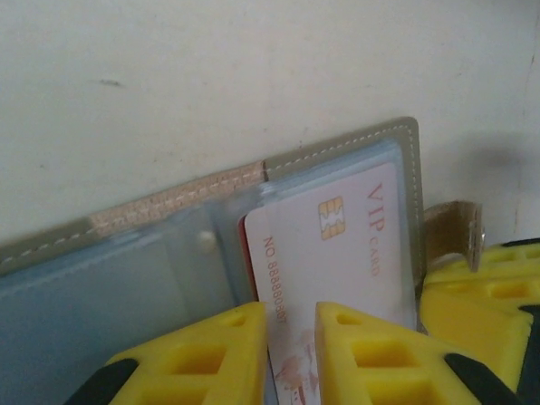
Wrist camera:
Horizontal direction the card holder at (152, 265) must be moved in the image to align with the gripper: right.
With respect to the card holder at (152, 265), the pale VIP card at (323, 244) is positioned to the right in the frame.
